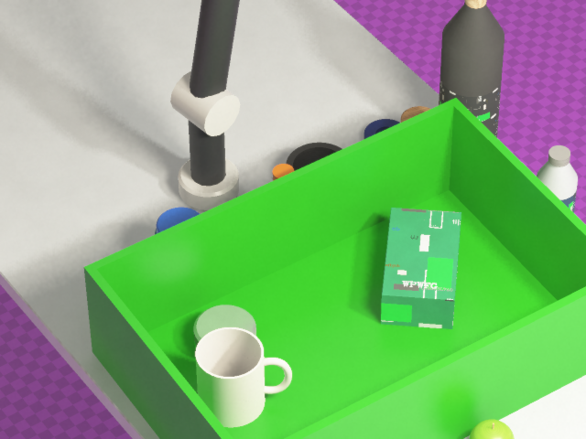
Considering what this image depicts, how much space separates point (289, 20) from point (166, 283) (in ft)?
2.17

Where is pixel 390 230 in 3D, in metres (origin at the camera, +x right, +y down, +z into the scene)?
(0.136, 0.015, 3.360)

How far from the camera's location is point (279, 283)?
3.37 m

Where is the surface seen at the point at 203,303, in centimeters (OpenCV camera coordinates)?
(-12.4, 11.6, 334.1)

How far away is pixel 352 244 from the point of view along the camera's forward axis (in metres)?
3.42

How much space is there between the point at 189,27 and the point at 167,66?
95mm

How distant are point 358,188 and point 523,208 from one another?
23.4cm

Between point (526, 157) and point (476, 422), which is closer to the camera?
point (476, 422)

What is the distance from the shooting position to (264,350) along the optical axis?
3.29 metres

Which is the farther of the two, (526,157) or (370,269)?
(526,157)

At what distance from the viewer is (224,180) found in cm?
347.1

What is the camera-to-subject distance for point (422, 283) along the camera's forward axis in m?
3.29

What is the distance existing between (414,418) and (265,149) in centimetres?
63.5

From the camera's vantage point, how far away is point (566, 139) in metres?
4.50

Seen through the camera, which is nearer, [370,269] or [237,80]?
[370,269]

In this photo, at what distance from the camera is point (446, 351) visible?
10.769 ft

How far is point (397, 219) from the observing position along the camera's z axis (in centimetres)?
337.5
